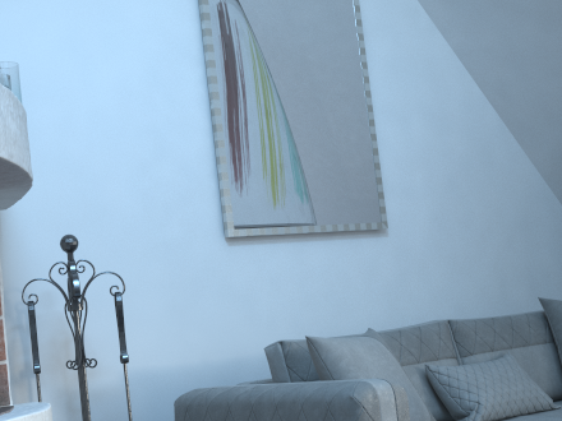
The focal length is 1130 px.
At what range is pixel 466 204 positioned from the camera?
596 cm

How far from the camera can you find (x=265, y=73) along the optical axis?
17.0 feet

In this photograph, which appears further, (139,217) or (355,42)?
(355,42)

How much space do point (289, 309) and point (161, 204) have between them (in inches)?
31.3

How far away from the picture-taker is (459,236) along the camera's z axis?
589 centimetres

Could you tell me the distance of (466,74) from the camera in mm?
6122

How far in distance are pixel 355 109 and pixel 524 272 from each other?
1.42 m

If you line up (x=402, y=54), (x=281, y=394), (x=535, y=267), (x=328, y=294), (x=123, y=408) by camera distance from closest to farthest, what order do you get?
(x=281, y=394), (x=123, y=408), (x=328, y=294), (x=402, y=54), (x=535, y=267)

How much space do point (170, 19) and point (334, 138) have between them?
994mm

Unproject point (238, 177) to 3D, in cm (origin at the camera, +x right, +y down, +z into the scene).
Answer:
(-19, -14, 501)

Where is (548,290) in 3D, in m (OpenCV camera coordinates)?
(1.47, 0.44, 6.27)

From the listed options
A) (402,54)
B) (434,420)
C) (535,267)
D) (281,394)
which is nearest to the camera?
(281,394)

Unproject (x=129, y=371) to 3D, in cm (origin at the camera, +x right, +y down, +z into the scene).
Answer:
(-61, 65, 456)

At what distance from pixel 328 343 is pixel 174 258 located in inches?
38.8

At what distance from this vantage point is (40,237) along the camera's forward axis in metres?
4.40

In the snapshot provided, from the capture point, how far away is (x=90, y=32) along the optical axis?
4.68m

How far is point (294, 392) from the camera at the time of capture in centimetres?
385

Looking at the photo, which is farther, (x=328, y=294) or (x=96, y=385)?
(x=328, y=294)

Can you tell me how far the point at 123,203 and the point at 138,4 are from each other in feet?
2.90

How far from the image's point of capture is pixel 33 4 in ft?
14.9

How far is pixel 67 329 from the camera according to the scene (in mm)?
4413

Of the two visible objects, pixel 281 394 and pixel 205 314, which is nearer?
pixel 281 394

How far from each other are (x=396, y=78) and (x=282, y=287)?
1350mm
